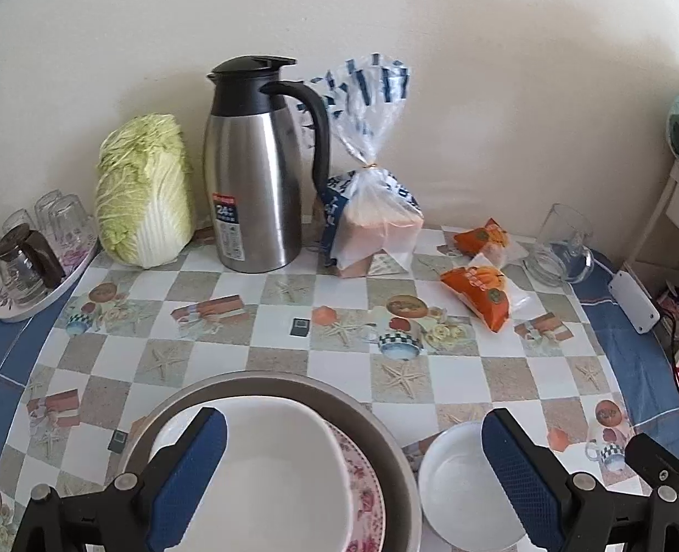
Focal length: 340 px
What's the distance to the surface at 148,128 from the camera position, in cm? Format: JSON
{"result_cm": 32.6}
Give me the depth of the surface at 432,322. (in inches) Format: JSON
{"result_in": 15.4}
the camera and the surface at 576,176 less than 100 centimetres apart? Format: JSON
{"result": true}
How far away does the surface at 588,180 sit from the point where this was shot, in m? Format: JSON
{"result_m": 0.471}
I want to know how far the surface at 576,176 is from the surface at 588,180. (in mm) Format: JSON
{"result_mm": 33}
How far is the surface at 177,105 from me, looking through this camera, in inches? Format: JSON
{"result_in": 16.5}
